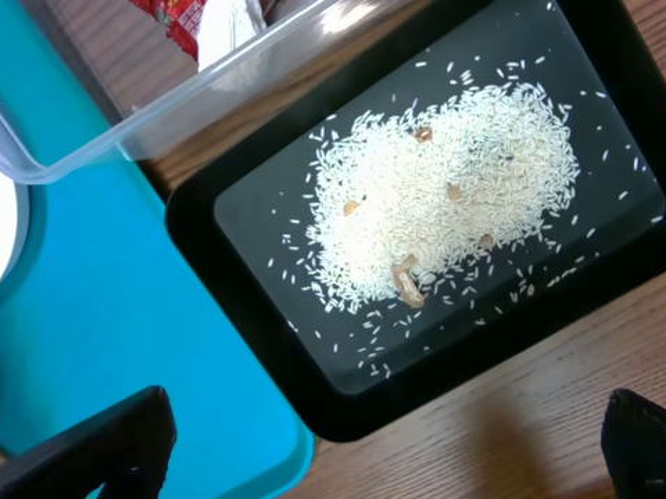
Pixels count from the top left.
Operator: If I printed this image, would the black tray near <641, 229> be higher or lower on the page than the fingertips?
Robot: higher
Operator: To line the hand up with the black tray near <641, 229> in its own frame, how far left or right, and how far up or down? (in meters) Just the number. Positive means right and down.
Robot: 0.159, 0.035
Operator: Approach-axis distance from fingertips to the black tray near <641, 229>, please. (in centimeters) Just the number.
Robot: 19.0
